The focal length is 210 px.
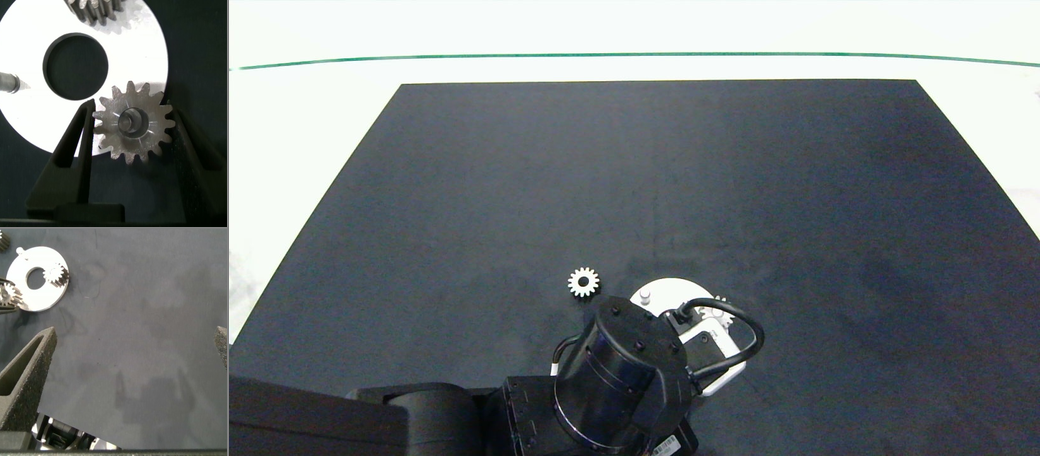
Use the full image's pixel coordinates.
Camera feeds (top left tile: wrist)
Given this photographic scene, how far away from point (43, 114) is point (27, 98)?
0.057 feet

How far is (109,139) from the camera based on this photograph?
0.105 m

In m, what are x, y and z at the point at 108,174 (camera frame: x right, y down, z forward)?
(-0.004, 0.048, 0.163)

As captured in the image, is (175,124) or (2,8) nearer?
(175,124)

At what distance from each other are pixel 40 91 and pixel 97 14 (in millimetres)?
70

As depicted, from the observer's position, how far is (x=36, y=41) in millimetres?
153

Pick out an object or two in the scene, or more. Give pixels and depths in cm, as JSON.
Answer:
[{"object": "carrier pin", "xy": [131, 119], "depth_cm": 10.4}]

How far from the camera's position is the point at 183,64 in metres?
0.153

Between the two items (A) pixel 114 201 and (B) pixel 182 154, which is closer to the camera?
(B) pixel 182 154

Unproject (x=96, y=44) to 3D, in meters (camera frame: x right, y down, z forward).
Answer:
(-0.013, -0.053, 0.156)

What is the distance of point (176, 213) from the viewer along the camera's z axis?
0.525ft

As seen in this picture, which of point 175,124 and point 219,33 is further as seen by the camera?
point 219,33

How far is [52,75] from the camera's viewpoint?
0.525ft

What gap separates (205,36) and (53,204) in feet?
0.492

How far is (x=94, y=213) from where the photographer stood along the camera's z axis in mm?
61

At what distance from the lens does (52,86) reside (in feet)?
0.526

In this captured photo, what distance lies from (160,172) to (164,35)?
10.5 cm

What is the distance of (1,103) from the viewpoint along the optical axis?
159 millimetres
